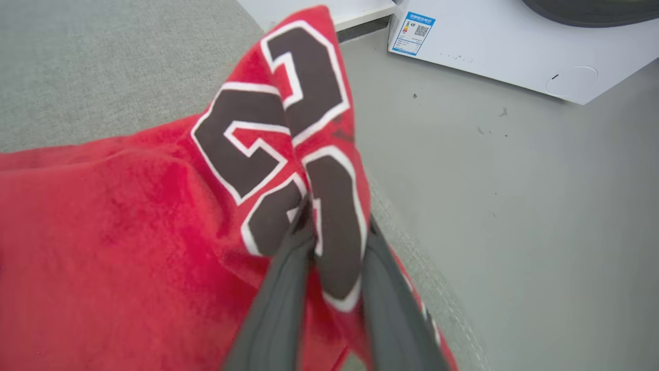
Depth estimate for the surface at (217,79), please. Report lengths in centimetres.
18.7 cm or so.
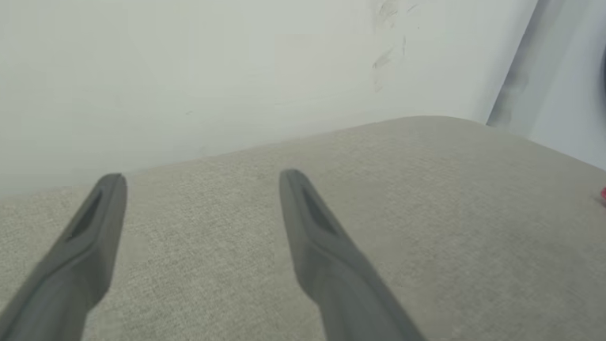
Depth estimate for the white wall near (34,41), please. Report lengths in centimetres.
33.9 cm or so.
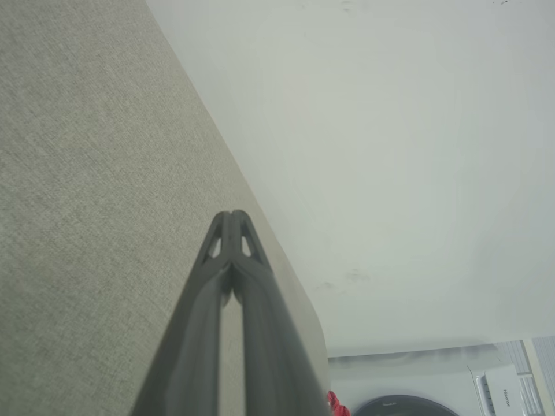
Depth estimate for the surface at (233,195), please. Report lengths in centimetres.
39.2 cm or so.
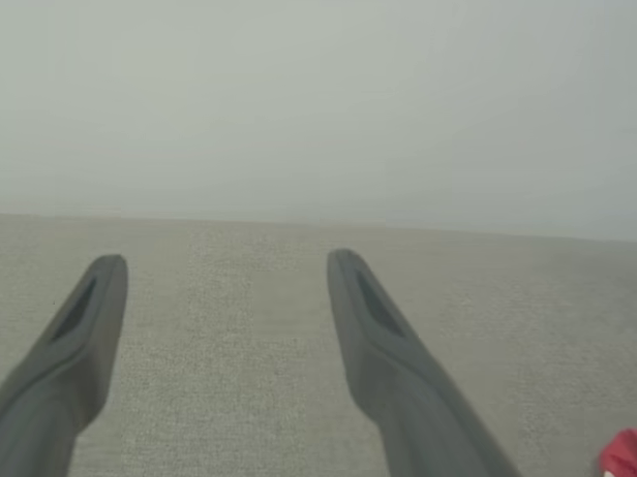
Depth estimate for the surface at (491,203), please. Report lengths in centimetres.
73.2 cm or so.
